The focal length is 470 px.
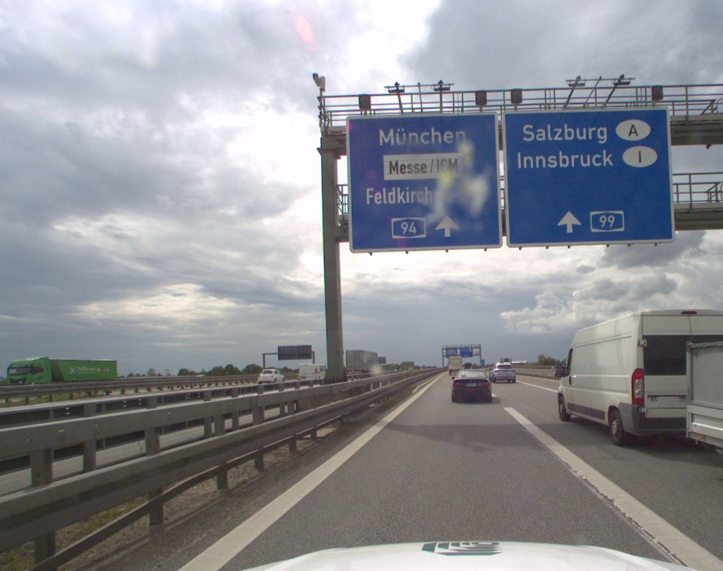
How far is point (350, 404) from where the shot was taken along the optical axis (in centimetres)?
1213

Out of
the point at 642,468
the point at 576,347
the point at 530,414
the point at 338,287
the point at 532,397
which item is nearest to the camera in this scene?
the point at 642,468

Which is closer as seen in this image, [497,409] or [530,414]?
[530,414]

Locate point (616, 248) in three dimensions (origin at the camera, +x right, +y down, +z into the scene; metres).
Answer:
(8.01, -1.25, 14.08)

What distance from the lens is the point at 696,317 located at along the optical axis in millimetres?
5741

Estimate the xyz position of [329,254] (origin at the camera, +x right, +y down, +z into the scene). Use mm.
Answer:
(-894, -922, 16051)

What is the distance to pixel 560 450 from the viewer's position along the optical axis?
748 centimetres

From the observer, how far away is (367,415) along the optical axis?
14.2 metres

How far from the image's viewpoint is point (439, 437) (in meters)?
9.60

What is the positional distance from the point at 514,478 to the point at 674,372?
260 cm

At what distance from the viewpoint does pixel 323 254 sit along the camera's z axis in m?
15.9

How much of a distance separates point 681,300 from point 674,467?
2363mm

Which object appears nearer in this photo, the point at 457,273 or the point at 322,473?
the point at 322,473

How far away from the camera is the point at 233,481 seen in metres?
6.74

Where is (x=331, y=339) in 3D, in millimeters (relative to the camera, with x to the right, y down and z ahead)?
(-873, 1710, 15547)

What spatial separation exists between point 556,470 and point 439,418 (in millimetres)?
7201

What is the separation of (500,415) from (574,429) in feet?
12.1

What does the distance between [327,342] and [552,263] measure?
24.8 ft

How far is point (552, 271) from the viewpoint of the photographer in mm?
14638

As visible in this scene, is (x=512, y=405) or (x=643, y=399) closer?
(x=643, y=399)

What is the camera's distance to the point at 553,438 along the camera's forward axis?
8792 millimetres

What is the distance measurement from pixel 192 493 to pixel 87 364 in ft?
215

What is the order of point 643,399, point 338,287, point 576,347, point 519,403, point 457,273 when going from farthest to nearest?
point 519,403
point 338,287
point 457,273
point 576,347
point 643,399
